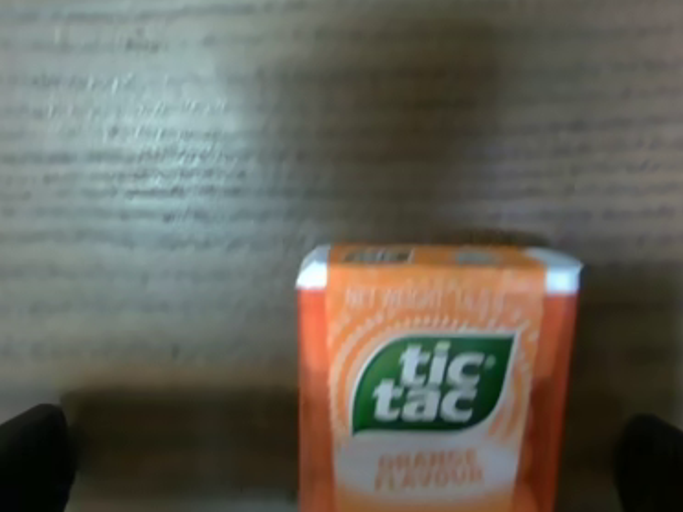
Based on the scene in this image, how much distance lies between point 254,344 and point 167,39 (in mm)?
46

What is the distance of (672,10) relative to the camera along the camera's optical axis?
83 millimetres

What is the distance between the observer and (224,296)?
0.090 m

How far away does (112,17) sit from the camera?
82 millimetres

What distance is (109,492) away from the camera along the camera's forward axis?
96mm

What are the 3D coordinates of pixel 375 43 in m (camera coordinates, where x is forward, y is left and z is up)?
(0.083, -0.005, 0.030)

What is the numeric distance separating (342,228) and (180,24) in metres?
0.037

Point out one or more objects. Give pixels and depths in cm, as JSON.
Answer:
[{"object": "orange candy box", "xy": [436, 402], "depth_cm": 7.6}]

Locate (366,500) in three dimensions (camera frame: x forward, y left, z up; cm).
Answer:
(8.0, -0.3, -3.2)

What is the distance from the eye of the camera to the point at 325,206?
87mm

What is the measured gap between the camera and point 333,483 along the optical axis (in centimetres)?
8.0

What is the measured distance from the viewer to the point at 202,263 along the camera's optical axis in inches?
3.50

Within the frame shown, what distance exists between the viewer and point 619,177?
8.7 centimetres

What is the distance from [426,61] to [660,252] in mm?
45

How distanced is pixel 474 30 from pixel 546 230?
0.102ft
